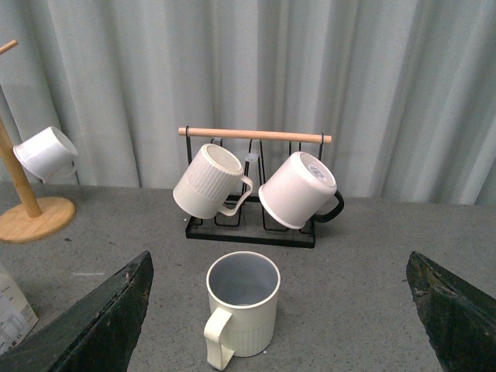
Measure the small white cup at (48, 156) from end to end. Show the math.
Physical span ≈ 8.6 cm
Edges: (26, 169), (72, 143)
Span in the image = sqrt((72 - 26)^2 + (169 - 143)^2) = 53 px
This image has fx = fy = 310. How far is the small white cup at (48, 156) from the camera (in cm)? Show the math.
Depth = focal length * physical span / span in the image = 310 * 8.6 / 53 = 50.3 cm
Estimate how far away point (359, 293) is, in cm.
44.2
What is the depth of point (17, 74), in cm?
56.3
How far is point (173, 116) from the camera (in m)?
0.61
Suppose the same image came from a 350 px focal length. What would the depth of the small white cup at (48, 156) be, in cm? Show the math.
Depth = focal length * physical span / span in the image = 350 * 8.6 / 53 = 56.8 cm
